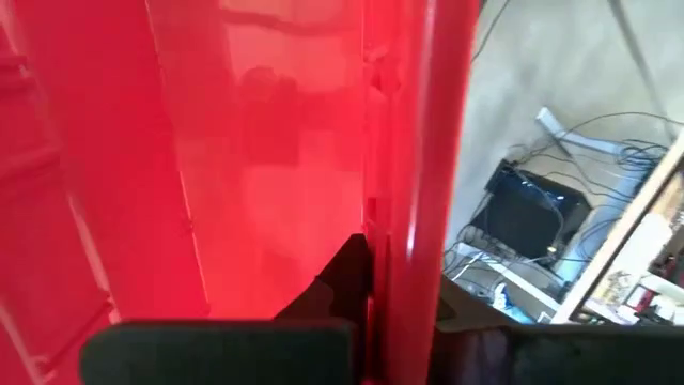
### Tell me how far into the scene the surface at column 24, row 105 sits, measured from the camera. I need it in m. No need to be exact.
0.10m

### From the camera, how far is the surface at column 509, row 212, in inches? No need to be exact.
89in

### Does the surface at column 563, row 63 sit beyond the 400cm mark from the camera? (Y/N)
N

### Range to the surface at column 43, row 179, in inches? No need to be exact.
4in

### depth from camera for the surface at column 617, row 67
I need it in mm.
2485mm

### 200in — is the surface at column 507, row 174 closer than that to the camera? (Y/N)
Y

